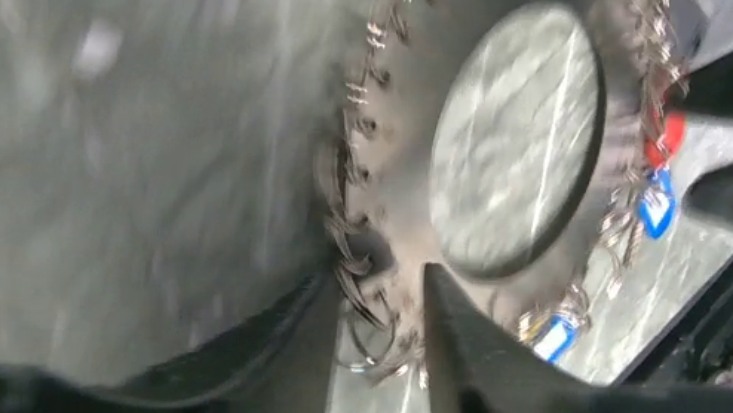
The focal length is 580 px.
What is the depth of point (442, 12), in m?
0.146
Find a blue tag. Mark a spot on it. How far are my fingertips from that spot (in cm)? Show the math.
Where the fingertips would meet: pixel (377, 272), depth ~ 14.9 cm
Blue tag: pixel (658, 207), depth ~ 27.0 cm
Forward = object depth - fingertip depth = 27.0 - 14.9 = 12.1 cm
Right of the fingertips ~ 12.6 cm
Down from the fingertips ~ -1.6 cm
Straight-line distance = sqrt(forward**2 + right**2 + down**2) = sqrt(12.1**2 + 12.6**2 + (-1.6)**2) = 17.5 cm
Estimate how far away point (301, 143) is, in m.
0.133
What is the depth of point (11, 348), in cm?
10.7
